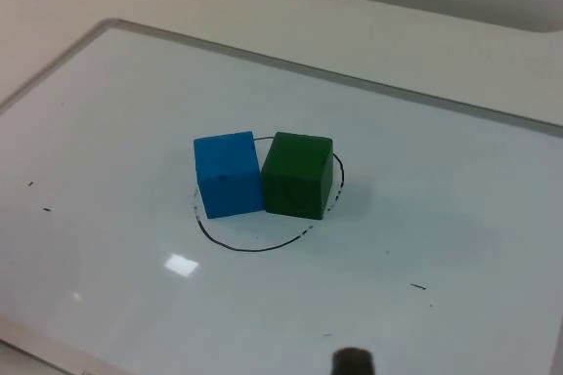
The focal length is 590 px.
- Compute the depth of the green cube at pixel (296,175) in camera coordinates. Give it in cm. Just the number.
= 46.3
- Compute the depth of the blue cube at pixel (227,162) in camera coordinates. Give it in cm. Just the number.
= 47.4
- Compute the depth of the drawn circle at pixel (333,199) in camera coordinates. Give it in cm. Just the number.
= 51.3
- Planning a pinch grasp: is the blue cube at pixel (227,162) narrower than the 3 cm finger gap? True or false?
= False
- Not the pixel distance, the real one: how far is the drawn circle at pixel (333,199) from the green cube at pixel (296,175) in cm? Just the number.
= 6.1
